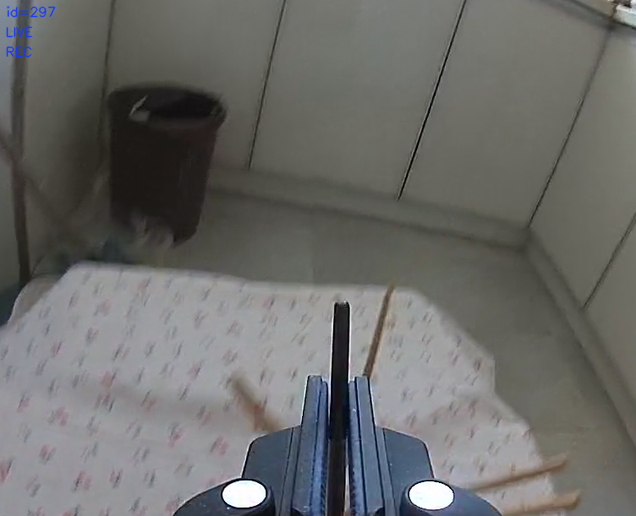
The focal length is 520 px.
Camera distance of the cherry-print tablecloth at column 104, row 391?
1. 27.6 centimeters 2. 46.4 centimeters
2. 46.4 centimeters
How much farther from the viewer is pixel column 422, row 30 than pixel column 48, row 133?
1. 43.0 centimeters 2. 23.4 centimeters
2. 23.4 centimeters
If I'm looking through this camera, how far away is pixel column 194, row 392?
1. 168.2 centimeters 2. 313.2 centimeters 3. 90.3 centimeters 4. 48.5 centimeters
4. 48.5 centimeters
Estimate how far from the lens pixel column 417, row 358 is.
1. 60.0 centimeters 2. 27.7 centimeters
1. 60.0 centimeters
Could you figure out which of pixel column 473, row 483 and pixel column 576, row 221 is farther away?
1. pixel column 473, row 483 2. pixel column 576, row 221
2. pixel column 576, row 221
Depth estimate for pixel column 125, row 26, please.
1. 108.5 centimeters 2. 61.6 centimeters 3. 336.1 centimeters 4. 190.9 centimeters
1. 108.5 centimeters
